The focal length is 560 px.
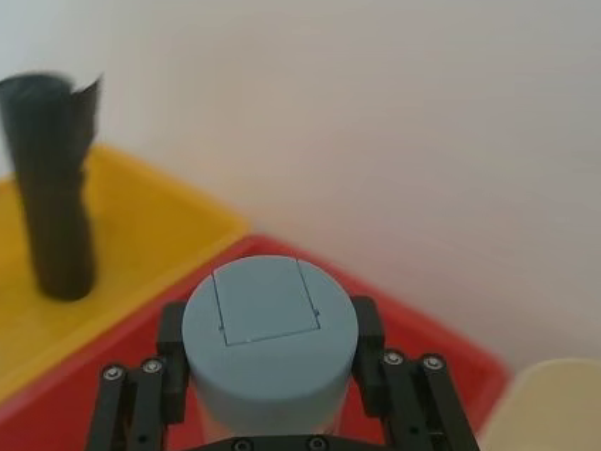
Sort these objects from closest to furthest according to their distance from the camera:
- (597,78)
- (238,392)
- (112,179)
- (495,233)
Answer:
(238,392) → (597,78) → (495,233) → (112,179)

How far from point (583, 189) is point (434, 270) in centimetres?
11.7

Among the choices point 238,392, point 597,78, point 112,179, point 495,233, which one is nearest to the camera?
point 238,392

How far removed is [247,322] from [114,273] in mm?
324

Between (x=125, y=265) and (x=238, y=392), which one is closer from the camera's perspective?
(x=238, y=392)

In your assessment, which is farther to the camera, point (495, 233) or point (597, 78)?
point (495, 233)

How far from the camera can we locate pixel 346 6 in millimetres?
368

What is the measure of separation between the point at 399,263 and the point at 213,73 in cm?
21.7

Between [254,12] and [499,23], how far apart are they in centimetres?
18.1

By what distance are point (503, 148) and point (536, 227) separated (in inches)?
2.11

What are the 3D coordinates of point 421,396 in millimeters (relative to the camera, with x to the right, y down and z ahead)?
(31, 45, 152)

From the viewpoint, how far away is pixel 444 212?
0.389m

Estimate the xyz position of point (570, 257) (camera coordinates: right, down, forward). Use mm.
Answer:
(161, 19, 352)

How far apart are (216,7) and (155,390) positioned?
1.174 ft

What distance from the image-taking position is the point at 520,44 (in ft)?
1.031

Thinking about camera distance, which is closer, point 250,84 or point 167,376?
point 167,376

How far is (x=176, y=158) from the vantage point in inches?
20.61

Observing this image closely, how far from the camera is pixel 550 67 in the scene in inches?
12.21

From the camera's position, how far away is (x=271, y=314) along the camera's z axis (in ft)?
0.541

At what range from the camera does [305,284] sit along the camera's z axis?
0.562 feet

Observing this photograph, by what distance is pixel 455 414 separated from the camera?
0.146 metres

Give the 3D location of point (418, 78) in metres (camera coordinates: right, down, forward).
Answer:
(0.075, -0.094, 0.360)

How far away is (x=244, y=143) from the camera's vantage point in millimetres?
473
